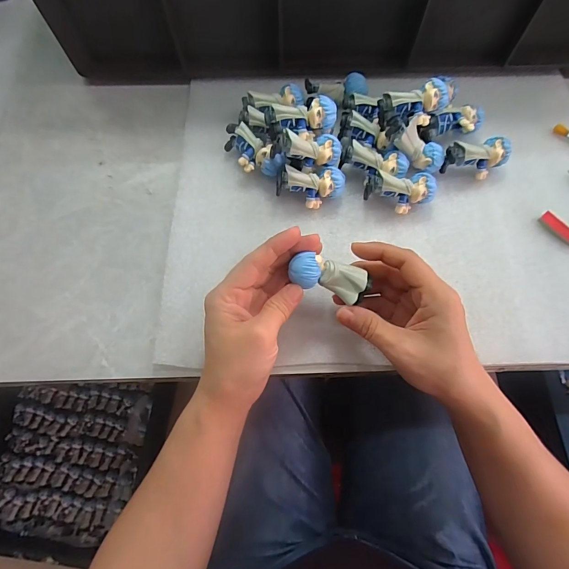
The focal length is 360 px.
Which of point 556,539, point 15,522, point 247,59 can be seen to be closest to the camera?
point 556,539

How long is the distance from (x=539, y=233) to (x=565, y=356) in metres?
0.11

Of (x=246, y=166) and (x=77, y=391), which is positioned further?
(x=77, y=391)

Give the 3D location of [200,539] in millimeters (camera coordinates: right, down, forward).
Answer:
(-58, 177, 247)

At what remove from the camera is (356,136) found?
346mm

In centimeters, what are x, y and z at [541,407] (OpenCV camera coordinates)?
(31.4, 15.0, 43.5)

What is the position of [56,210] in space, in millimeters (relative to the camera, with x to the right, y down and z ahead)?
(-221, -72, 346)

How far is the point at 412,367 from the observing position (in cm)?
24.2

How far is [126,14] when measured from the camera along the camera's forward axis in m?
0.34

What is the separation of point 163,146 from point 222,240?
5.14 inches

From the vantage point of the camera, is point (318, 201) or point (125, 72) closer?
point (318, 201)

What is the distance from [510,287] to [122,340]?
33.5 cm

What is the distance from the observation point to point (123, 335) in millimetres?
302

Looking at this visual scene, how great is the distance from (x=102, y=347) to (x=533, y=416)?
0.49 m

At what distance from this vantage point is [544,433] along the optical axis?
0.43m

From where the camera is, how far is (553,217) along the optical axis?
328 mm

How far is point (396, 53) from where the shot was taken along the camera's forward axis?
0.37 m

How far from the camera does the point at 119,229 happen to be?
13.31 inches

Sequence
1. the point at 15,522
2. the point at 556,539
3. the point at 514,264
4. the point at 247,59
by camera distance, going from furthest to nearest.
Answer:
the point at 15,522, the point at 247,59, the point at 514,264, the point at 556,539

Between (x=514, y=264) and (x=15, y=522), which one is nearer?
(x=514, y=264)

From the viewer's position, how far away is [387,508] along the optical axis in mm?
411

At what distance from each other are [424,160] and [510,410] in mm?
221

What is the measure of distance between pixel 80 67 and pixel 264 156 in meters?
0.24
